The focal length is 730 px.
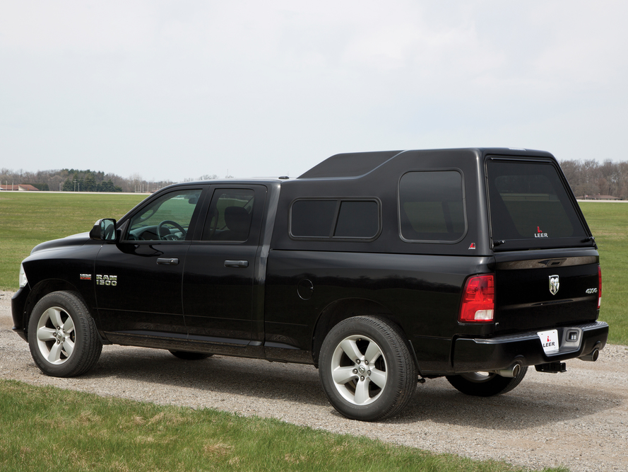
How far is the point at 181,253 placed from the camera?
22.4 feet

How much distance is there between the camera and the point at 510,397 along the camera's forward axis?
701 cm

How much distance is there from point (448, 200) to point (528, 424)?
1.96m

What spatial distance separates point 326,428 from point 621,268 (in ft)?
64.7

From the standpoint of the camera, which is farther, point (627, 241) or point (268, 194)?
point (627, 241)

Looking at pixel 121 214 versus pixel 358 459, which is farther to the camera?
pixel 121 214

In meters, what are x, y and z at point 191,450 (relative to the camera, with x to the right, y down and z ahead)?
(-0.80, 1.40, 4.76)

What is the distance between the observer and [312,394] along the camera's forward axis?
697 centimetres

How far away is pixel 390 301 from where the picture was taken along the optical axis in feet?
18.7

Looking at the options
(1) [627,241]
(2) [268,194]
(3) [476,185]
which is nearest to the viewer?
(3) [476,185]

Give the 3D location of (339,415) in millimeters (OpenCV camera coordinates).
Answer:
(212, 1498, 6093)

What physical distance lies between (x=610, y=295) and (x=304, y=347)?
460 inches

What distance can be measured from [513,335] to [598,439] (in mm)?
993

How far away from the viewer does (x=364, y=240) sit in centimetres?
594

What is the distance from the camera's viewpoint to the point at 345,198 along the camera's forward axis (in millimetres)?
6137

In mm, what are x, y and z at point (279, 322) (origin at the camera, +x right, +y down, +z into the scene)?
(-300, 748, 6325)

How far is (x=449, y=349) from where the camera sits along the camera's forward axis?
5443mm

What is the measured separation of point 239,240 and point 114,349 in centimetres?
351

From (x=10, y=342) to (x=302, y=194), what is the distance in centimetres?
510

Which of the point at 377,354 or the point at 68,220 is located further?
the point at 68,220

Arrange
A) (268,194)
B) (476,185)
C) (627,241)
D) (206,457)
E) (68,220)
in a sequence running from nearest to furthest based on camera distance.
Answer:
(206,457) → (476,185) → (268,194) → (627,241) → (68,220)

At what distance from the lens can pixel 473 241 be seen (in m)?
5.38

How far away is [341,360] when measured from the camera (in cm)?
600
